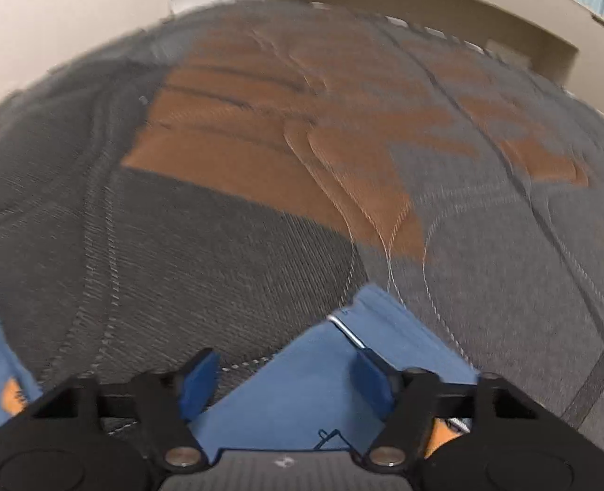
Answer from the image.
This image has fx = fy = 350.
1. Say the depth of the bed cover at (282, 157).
Depth: 28.6 centimetres.
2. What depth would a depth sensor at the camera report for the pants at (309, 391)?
The pants at (309, 391) sits about 13.0 centimetres away.
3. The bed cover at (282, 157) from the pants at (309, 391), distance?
I'd say 20.5 centimetres.
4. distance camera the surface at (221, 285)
It's 19.5 centimetres away.
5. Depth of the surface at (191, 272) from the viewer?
It's roughly 19.8 centimetres from the lens.
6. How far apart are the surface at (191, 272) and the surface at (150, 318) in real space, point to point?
Just about 3.7 centimetres.
